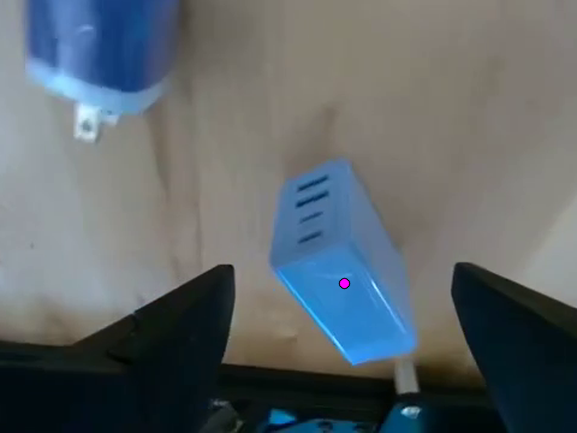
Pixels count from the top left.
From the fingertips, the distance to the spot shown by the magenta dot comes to 0.2 cm.
